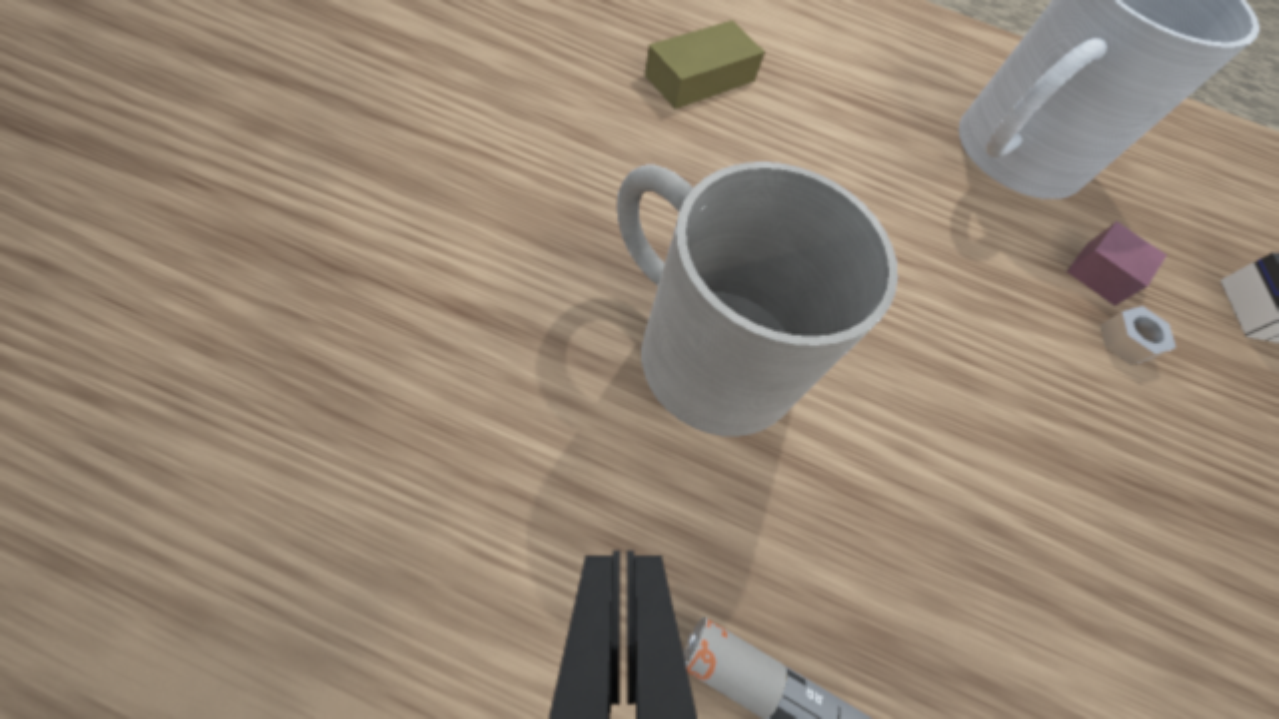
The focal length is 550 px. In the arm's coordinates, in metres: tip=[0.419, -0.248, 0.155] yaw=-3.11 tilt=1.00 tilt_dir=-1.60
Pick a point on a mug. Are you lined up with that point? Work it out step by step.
Mug: at (766, 272)
Spot straight below the gripper: (593, 606)
Gap right in the picture ≈ 0.073 m
Gap up in the picture ≈ 0.138 m
Picture right, in the arm's axes = (cos(yaw), sin(yaw)) = (cos(-3.11), sin(-3.11)) = (-1.000, -0.032)
Picture up, in the arm's axes = (-sin(yaw), cos(yaw)) = (0.032, -1.000)
Move = gap right × picture right + gap up × picture up = 0.073 × (-1.000, -0.032) + 0.138 × (0.032, -1.000) = (-0.069, -0.140) m
Goal = tip + move = (0.419, -0.248) + (-0.069, -0.140) = (0.350, -0.388) m
Distance to move = √((-0.069)² + (-0.140)²) = 0.156 m
Lined up (within 0.02 m)? 0.156 ≥ 0.02, so no
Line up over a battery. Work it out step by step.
Battery: at (758, 678)
Spot straight below the gripper: (593, 606)
Gap right in the picture ≈ 0.054 m
Gap up in the picture ≈ -0.022 m
Picture right, in the arm's axes = (cos(yaw), sin(yaw)) = (cos(-3.11), sin(-3.11)) = (-1.000, -0.032)
Picture up, in the arm's axes = (-sin(yaw), cos(yaw)) = (0.032, -1.000)
Move = gap right × picture right + gap up × picture up = 0.054 × (-1.000, -0.032) + (-0.022) × (0.032, -1.000) = (-0.055, 0.020) m
Goal = tip + move = (0.419, -0.248) + (-0.055, 0.020) = (0.364, -0.228) m
Distance to move = √((-0.055)² + 0.020²) = 0.059 m
Already lined up (within 0.02 m)? 0.059 ≥ 0.02, so no
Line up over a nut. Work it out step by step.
Nut: at (1130, 342)
Spot straight below the gripper: (593, 606)
Gap right in the picture ≈ 0.271 m
Gap up in the picture ≈ 0.124 m
Picture right, in the arm's axes = (cos(yaw), sin(yaw)) = (cos(-3.11), sin(-3.11)) = (-1.000, -0.032)
Picture up, in the arm's axes = (-sin(yaw), cos(yaw)) = (0.032, -1.000)
Move = gap right × picture right + gap up × picture up = 0.271 × (-1.000, -0.032) + 0.124 × (0.032, -1.000) = (-0.267, -0.133) m
Goal = tip + move = (0.419, -0.248) + (-0.267, -0.133) = (0.152, -0.381) m
Distance to move = √((-0.267)² + (-0.133)²) = 0.298 m
Already lined up (within 0.02 m)? 0.298 ≥ 0.02, so no
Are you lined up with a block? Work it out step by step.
Block: at (702, 62)
Spot straight below the gripper: (593, 606)
Gap right in the picture ≈ 0.054 m
Gap up in the picture ≈ 0.292 m
Picture right, in the arm's axes = (cos(yaw), sin(yaw)) = (cos(-3.11), sin(-3.11)) = (-1.000, -0.032)
Picture up, in the arm's axes = (-sin(yaw), cos(yaw)) = (0.032, -1.000)
Move = gap right × picture right + gap up × picture up = 0.054 × (-1.000, -0.032) + 0.292 × (0.032, -1.000) = (-0.045, -0.294) m
Goal = tip + move = (0.419, -0.248) + (-0.045, -0.294) = (0.374, -0.542) m
Distance to move = √((-0.045)² + (-0.294)²) = 0.297 m
Lined up (within 0.02 m)? 0.297 ≥ 0.02, so no
